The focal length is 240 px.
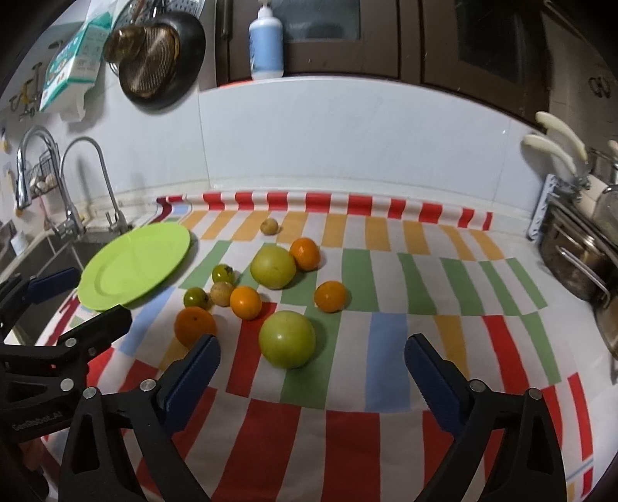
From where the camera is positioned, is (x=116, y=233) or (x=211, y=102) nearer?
(x=211, y=102)

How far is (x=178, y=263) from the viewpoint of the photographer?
0.280 m

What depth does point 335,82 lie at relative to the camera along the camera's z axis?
29.9 centimetres

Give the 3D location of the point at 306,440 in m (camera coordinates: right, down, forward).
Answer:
(-0.004, 0.130, 0.142)

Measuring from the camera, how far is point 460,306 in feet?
0.801

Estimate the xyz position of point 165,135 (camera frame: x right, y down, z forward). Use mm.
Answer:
(-306, -272, 373)

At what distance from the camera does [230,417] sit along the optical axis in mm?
154

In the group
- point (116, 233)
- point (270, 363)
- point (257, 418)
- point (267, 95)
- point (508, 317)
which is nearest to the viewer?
point (257, 418)

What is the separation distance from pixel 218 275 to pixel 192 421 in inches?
6.46

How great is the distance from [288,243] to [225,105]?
28.4cm

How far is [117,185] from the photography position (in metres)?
0.454

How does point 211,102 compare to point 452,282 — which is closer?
point 452,282

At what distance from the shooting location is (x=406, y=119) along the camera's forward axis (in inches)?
12.63

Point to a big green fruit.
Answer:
(288, 339)

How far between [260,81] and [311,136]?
0.139 metres

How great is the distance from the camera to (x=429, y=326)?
0.736ft

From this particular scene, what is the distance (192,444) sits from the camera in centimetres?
13.0

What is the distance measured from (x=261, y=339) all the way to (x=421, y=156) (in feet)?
1.258
